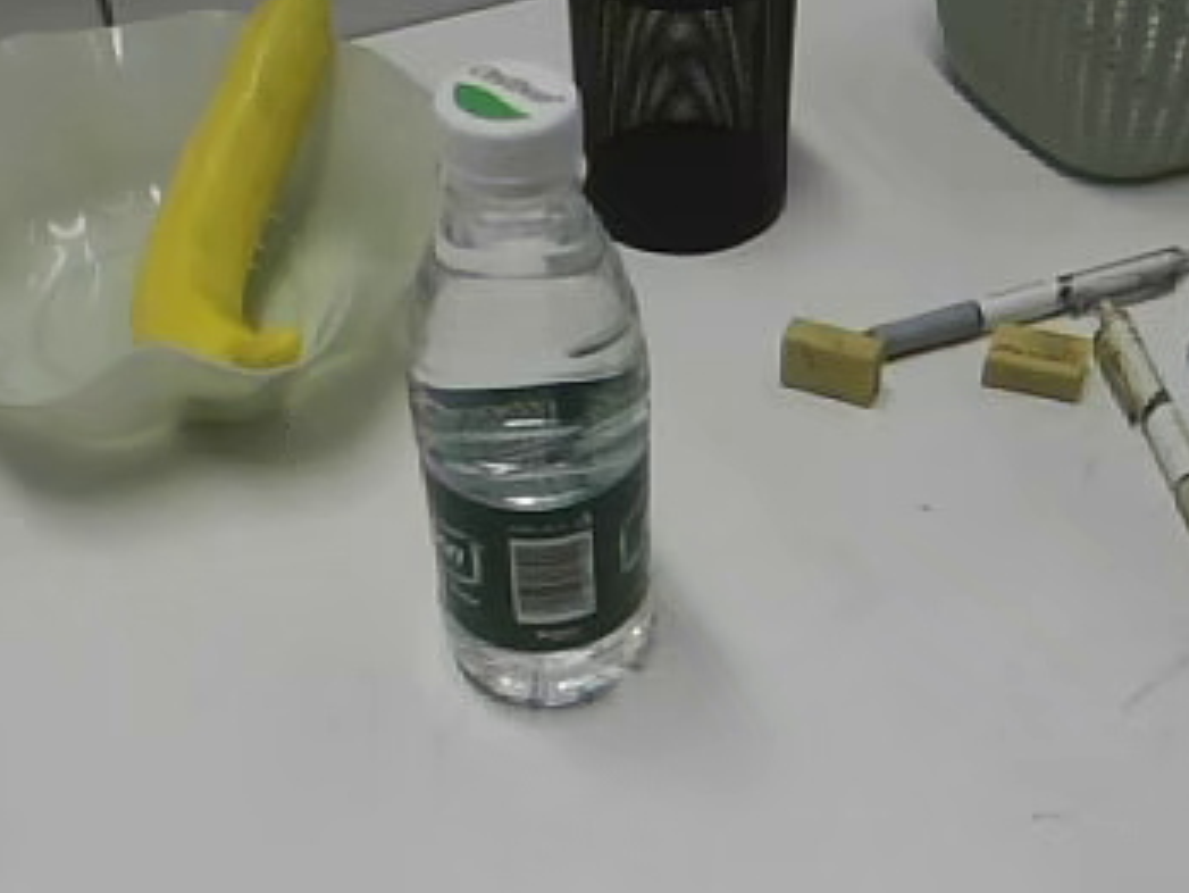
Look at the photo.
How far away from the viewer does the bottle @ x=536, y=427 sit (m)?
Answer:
Around 0.385 m
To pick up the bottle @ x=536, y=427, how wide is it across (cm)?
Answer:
Around 5.6 cm
